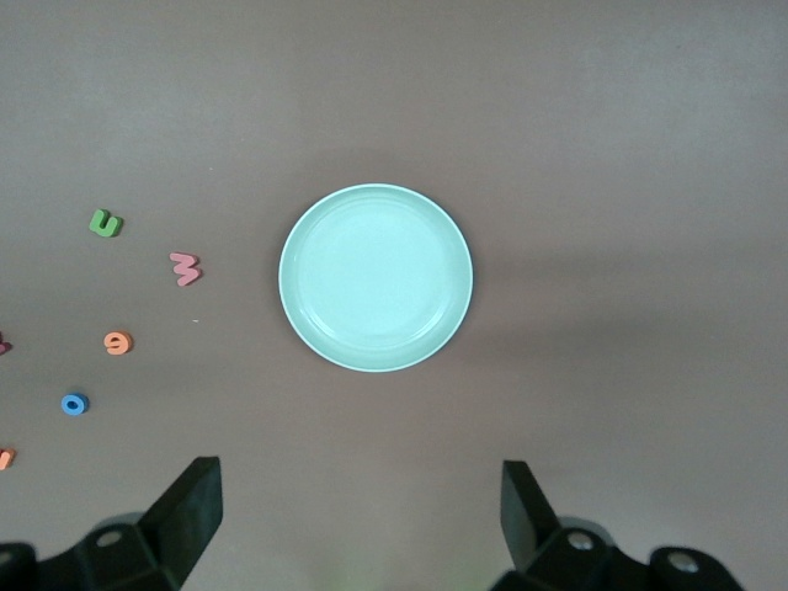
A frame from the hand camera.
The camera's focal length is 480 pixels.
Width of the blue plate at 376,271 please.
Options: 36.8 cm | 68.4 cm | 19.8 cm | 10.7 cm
19.8 cm

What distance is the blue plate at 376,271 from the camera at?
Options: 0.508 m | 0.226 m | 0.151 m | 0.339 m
0.508 m

